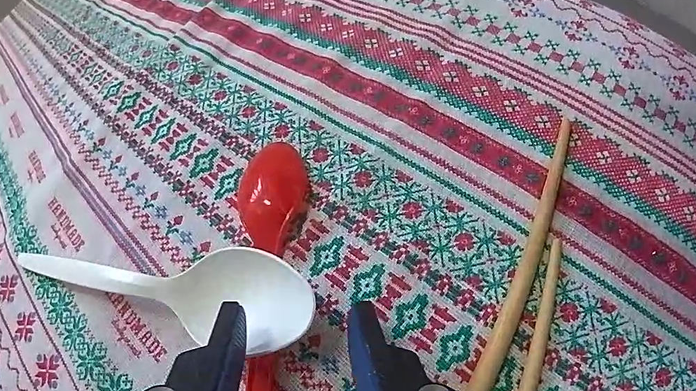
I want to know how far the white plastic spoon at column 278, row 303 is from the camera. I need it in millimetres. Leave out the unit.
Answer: 135
